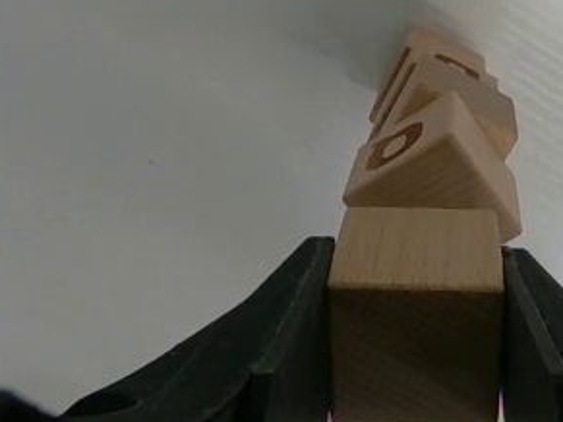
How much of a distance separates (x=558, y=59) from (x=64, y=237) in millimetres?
214

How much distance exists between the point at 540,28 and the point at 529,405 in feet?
0.633

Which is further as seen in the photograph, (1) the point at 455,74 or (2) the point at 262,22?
(2) the point at 262,22

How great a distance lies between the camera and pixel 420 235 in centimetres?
13.5

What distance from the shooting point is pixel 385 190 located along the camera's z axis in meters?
0.166

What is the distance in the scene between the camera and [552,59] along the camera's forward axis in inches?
10.16

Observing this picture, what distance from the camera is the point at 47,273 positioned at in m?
0.351

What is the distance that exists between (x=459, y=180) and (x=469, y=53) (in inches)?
4.40

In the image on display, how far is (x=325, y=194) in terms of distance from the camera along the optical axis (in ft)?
0.997

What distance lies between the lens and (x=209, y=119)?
0.300m

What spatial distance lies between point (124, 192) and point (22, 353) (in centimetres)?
10.2

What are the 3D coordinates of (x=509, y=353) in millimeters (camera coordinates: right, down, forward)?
(34, 22, 113)

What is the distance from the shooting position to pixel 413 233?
13.6cm

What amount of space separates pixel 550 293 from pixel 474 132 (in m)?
0.072

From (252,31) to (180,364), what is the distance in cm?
20.7

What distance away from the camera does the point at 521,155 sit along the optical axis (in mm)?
278

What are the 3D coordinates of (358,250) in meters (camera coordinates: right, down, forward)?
(0.014, 0.007, 0.132)

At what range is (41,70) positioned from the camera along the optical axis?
1.004 feet

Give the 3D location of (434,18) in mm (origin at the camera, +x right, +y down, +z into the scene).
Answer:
(54, -68, 261)

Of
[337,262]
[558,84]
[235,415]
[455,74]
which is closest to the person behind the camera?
[235,415]

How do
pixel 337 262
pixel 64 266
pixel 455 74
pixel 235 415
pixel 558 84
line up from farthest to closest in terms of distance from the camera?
1. pixel 64 266
2. pixel 558 84
3. pixel 455 74
4. pixel 337 262
5. pixel 235 415

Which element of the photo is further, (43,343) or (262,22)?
(43,343)
